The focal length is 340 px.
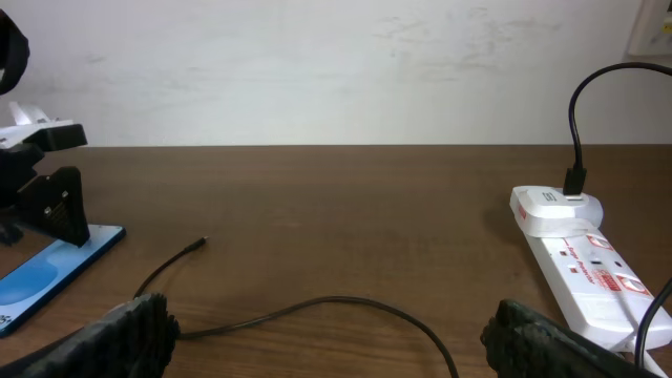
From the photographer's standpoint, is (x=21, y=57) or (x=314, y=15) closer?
(x=21, y=57)

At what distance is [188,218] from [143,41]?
35.7cm

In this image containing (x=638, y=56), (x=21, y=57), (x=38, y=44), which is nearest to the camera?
(x=21, y=57)

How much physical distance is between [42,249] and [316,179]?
1.189 ft

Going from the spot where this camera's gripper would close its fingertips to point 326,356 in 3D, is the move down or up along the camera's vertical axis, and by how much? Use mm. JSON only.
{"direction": "down", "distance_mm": 99}

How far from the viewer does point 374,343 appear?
0.903ft

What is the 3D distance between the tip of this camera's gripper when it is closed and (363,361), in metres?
0.197

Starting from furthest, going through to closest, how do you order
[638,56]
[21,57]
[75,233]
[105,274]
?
[638,56]
[105,274]
[75,233]
[21,57]

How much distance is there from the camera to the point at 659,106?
53.5 centimetres

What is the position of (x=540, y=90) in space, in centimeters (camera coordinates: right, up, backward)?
(33.7, 15.8, -54.8)

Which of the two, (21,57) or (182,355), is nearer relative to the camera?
(182,355)

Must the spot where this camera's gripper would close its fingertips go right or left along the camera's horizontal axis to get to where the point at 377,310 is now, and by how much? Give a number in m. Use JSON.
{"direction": "right", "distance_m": 0.040}

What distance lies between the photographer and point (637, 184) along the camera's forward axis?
0.456 m

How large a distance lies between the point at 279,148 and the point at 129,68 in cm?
31.0

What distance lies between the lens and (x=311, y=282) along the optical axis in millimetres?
338

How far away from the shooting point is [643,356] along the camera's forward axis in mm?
233

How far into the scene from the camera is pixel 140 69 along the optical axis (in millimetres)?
620

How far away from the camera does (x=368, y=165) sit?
56.0 centimetres

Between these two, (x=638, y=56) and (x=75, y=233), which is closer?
(x=75, y=233)

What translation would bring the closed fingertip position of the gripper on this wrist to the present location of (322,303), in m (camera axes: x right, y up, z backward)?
(-0.009, -0.072, -0.220)

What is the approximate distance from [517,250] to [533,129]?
1.031 ft

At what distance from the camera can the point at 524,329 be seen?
0.258 feet

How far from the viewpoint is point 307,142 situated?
0.649 metres

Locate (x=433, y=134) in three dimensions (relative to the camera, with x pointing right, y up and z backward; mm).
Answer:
(180, 95, -610)

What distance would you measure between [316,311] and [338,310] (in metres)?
0.020

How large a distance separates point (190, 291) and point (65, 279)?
142 millimetres

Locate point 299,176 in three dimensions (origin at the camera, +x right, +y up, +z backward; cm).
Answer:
(-5.2, 1.7, -53.8)
